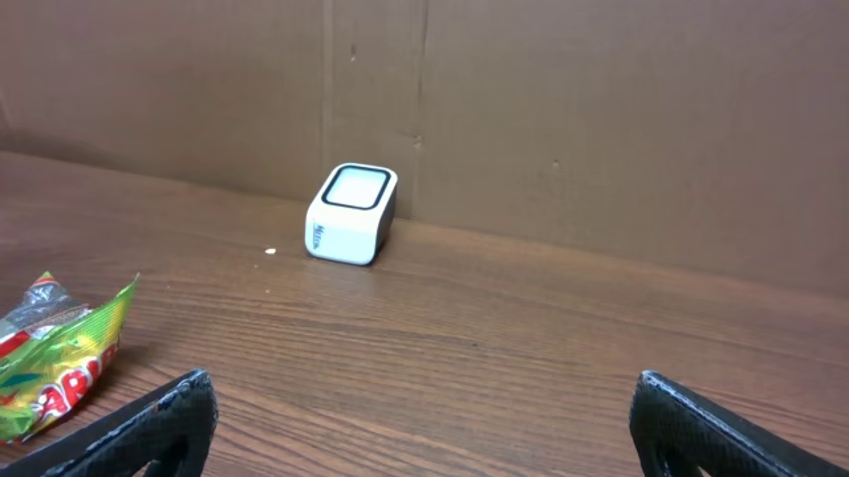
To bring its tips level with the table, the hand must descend 0.186m.
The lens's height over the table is 0.258m.
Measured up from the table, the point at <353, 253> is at 0.016m.
